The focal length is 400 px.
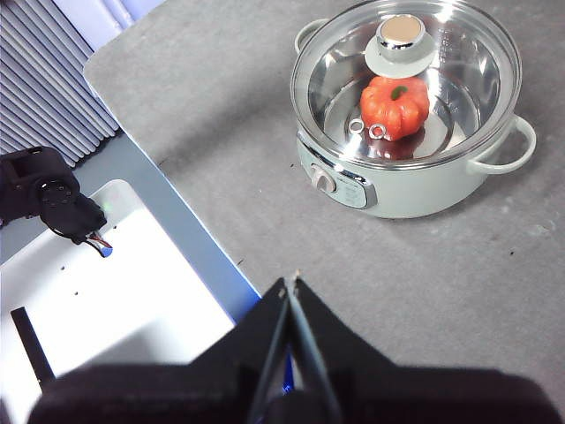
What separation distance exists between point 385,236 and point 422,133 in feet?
0.453

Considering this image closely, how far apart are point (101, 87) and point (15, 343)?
0.444 metres

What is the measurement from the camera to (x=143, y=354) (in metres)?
0.497

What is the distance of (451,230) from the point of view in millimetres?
486

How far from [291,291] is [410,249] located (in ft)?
1.302

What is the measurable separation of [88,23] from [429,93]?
125.3 centimetres

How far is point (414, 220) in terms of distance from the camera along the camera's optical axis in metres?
0.500

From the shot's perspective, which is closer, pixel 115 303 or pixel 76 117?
pixel 115 303

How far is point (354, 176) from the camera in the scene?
419mm

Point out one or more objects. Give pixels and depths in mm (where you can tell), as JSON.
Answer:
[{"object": "lid", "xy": [415, 71], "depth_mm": 396}, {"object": "pot", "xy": [415, 181], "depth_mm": 400}, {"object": "orange pumpkin", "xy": [395, 105], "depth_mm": 458}, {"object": "white platform", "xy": [98, 301], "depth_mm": 539}, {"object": "black cable fitting", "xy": [53, 199]}]

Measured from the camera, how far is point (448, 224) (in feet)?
1.604

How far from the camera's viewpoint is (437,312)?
1.475 ft

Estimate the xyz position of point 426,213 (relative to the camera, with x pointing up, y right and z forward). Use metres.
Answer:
(-0.003, 0.160, 0.465)

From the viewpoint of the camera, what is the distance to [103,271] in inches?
21.93

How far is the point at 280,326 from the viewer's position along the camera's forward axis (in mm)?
100

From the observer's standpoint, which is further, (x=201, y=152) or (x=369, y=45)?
(x=201, y=152)

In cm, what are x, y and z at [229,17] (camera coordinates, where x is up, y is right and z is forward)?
(35.5, -10.9, 73.3)

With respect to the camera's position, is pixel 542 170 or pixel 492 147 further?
pixel 542 170
